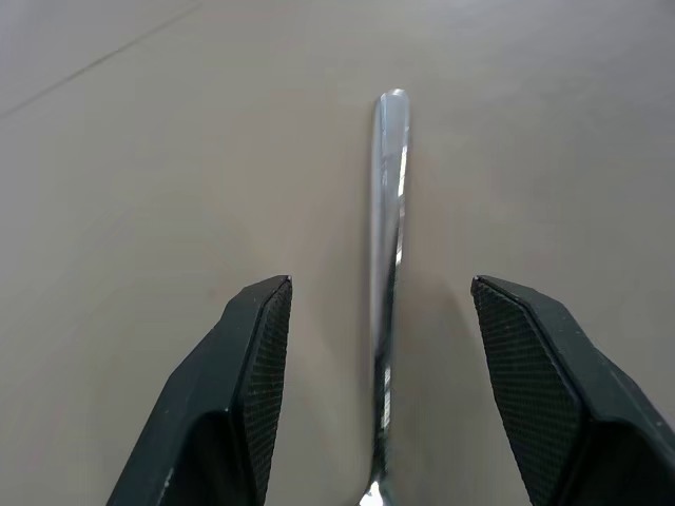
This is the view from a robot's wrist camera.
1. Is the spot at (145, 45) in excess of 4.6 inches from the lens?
yes
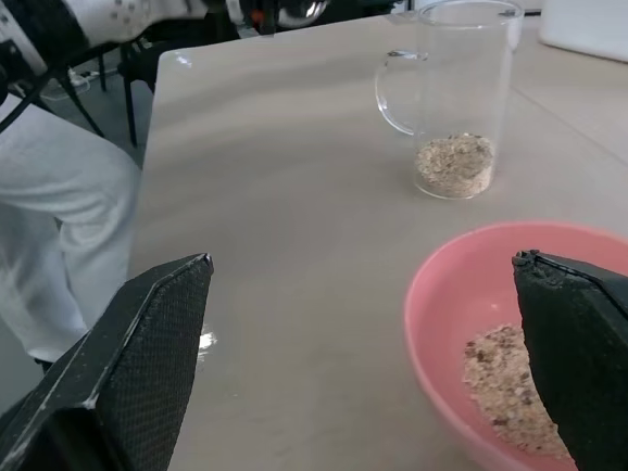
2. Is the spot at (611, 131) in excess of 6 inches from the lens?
yes
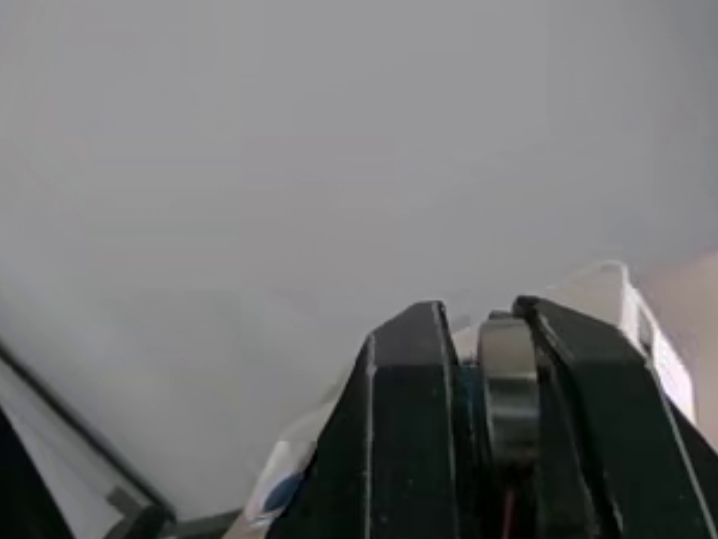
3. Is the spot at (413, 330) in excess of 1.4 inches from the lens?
yes
